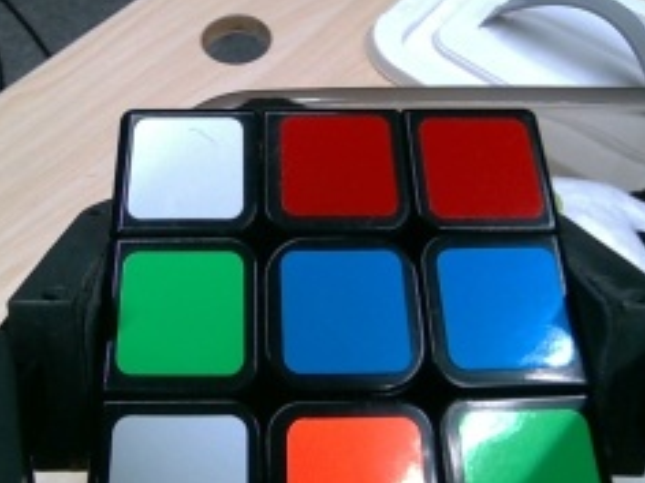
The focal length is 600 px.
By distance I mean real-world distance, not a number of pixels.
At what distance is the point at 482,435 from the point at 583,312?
0.02 metres

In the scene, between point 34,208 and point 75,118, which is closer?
point 34,208

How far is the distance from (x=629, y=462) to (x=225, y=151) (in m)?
0.07

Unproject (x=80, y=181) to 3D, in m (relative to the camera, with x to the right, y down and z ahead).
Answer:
(-0.146, -0.036, 0.344)

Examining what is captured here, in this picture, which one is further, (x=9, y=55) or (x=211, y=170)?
(x=9, y=55)

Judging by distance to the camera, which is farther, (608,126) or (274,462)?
(608,126)

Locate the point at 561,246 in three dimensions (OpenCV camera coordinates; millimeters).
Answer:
(32, 1, 84)

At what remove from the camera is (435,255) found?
8.1 cm

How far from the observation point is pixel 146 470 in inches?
2.66

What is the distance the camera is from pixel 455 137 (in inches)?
3.50

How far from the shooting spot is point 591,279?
0.08 metres

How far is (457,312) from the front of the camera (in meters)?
0.08

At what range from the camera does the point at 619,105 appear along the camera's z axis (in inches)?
9.04

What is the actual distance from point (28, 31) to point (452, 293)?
1.44 metres

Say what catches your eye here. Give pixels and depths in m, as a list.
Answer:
- cube [340, 320]: 0.076 m

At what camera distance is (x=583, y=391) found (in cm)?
7.6

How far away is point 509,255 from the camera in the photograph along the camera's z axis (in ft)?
0.27

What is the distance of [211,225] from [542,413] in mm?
47
